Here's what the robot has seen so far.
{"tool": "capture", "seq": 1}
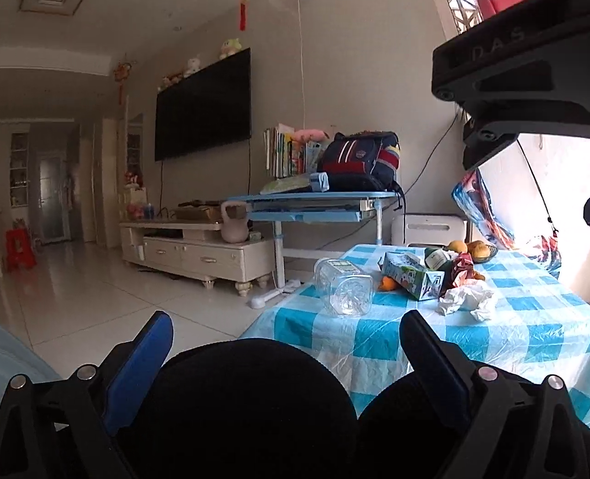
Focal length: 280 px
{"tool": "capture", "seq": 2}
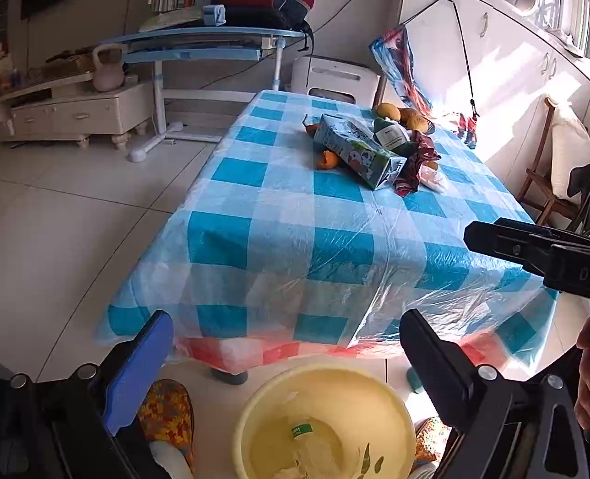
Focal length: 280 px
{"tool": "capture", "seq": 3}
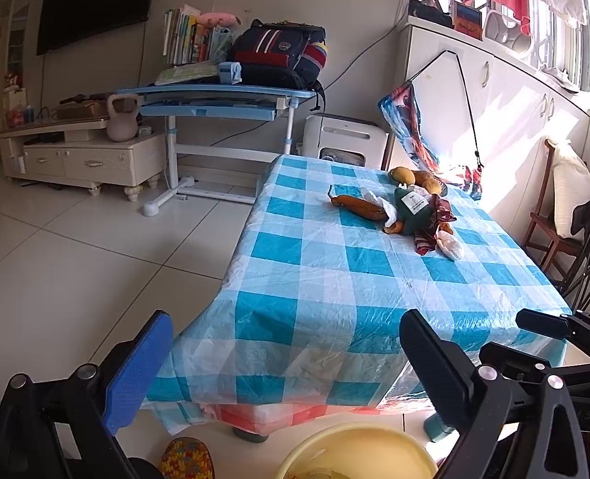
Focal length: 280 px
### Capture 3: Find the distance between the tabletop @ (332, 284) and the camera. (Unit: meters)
About 0.28m

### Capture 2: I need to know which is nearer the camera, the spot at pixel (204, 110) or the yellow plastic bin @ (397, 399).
The yellow plastic bin @ (397, 399)

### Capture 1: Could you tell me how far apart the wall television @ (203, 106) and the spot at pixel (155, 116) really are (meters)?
About 0.88m

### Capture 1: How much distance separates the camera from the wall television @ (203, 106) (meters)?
About 1.98m

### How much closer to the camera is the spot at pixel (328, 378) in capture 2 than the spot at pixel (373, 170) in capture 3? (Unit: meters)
0.32m

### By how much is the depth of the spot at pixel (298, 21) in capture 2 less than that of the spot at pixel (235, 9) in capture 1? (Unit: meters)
1.01m

